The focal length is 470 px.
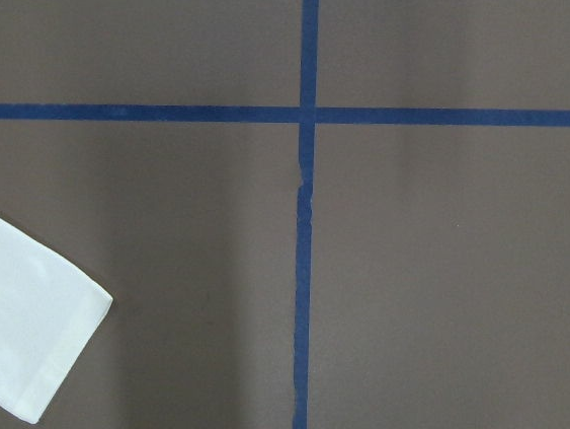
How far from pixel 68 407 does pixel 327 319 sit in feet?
0.638

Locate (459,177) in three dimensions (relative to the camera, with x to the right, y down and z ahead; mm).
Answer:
(111, -23, 298)

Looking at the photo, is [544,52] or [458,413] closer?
[544,52]

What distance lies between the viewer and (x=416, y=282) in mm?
308

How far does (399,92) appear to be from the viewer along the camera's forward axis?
293mm

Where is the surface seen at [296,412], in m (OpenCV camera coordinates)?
(0.008, 0.138, 0.323)

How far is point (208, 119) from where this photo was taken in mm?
301

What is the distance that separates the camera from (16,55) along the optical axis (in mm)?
302

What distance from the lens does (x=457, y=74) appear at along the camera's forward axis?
290 mm

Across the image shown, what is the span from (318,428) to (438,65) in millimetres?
254

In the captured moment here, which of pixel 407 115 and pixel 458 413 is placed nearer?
pixel 407 115

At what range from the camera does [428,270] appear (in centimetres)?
30.7

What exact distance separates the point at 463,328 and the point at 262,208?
0.511 feet

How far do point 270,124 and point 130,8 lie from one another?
11.2cm

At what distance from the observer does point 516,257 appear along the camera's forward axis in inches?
11.93

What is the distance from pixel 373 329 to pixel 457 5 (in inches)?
8.28

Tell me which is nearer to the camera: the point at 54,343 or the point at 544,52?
the point at 544,52

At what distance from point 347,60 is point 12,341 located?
294mm

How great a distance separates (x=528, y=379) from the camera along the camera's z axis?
0.313 meters

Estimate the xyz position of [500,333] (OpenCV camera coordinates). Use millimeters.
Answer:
(144, 79, 310)

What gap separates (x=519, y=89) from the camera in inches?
11.40
